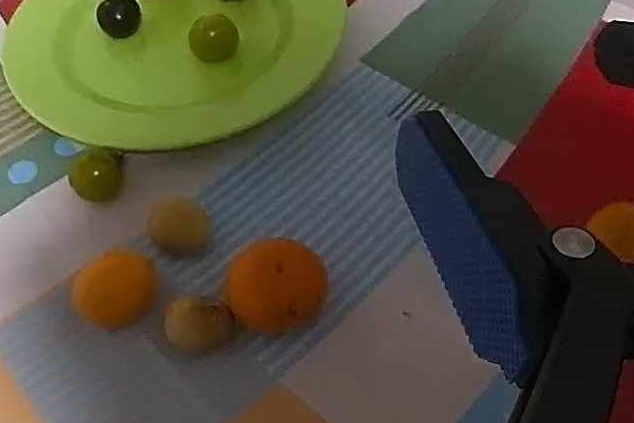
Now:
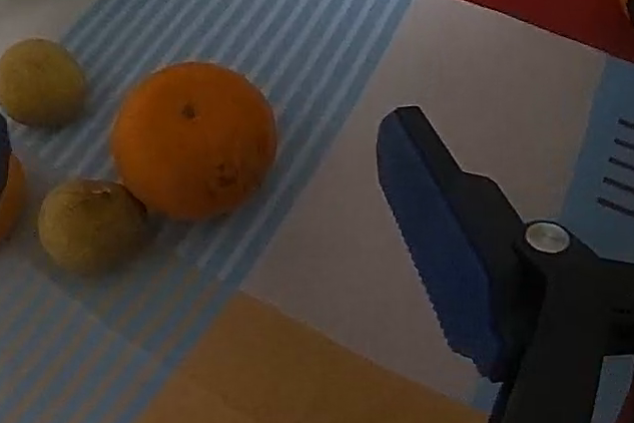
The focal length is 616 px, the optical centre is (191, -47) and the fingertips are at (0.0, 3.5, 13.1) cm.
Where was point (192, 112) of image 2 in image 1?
[281, 268]
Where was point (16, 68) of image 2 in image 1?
[166, 214]
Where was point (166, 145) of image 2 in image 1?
[263, 286]
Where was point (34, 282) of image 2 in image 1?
[147, 350]
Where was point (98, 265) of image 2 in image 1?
[197, 347]
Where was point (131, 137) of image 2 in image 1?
[242, 277]
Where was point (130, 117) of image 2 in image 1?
[240, 263]
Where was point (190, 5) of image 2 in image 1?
[296, 197]
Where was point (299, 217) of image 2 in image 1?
[329, 344]
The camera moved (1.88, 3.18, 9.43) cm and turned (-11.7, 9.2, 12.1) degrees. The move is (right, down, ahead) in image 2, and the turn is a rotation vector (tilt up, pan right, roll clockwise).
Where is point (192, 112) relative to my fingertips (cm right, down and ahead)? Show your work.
In image 1: (281, 268)
Lens distortion: too large to triangulate
Estimated depth ≈ 14.3 cm
Right of the camera = (x − centre x) × depth / focal length = (192 − 191) × 14.3 / 616 = 0.0 cm
Down from the camera = (y − centre y) × depth / focal length = (112 − (-47)) × 14.3 / 616 = 3.7 cm
From the fingertips = (right, down, depth) − fingertips = (0.0, 3.7, 14.3) − (0.0, 3.5, 13.1) = (0.0, 0.2, 1.2) cm
Between the fingers? maybe
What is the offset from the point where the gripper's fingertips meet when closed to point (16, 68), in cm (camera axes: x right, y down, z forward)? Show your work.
In image 1: (166, 214)
Lens distortion: too large to triangulate
Estimated depth ≈ 17.7 cm
Right of the camera ≈ -5.2 cm
Down from the camera ≈ 3.4 cm
From the fingertips = (right, down, depth) − fingertips = (-5.2, 3.4, 17.7) − (0.0, 3.5, 13.1) = (-5.2, -0.1, 4.6) cm
Between the fingers? no
